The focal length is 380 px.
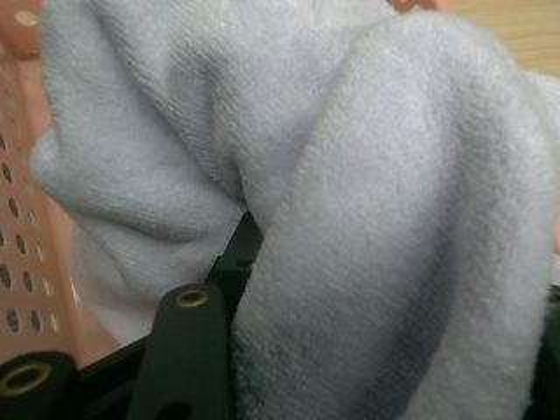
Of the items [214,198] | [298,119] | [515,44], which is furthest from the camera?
[515,44]

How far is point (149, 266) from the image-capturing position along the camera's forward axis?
0.107m

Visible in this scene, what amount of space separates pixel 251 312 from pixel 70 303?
0.154 metres

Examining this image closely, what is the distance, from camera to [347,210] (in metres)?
0.062

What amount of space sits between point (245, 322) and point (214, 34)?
0.056 meters

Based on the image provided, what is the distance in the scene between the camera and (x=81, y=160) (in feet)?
0.306

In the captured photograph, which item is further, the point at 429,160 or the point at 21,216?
the point at 21,216

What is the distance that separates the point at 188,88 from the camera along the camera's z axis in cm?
8.1

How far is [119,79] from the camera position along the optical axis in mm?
88

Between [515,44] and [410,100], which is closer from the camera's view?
[410,100]

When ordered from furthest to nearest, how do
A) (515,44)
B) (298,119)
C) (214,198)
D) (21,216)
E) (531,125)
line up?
(515,44), (21,216), (214,198), (298,119), (531,125)

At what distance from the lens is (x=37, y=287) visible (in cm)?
16.5

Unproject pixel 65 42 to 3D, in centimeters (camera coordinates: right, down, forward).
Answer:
(-4.6, -3.6, 8.6)

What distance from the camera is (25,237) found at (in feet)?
0.547

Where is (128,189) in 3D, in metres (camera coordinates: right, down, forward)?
(-0.036, -0.005, 0.096)

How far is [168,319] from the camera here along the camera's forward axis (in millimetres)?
69

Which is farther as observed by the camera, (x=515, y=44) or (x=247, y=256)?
(x=515, y=44)

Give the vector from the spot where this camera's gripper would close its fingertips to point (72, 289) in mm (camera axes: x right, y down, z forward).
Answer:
(-119, 31, 78)

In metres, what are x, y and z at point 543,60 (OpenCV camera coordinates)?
(0.226, -0.129, 0.305)

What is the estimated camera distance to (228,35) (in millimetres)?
75

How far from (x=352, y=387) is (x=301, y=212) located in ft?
0.110

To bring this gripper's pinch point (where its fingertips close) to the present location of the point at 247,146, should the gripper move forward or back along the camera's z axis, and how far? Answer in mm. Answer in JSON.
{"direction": "back", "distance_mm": 33}

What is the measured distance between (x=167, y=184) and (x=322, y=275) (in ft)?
0.166

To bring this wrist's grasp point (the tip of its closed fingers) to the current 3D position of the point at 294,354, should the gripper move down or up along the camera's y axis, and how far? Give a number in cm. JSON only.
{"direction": "down", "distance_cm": 1.8}

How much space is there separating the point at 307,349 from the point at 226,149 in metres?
0.044

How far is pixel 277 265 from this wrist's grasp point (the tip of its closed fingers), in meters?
0.050
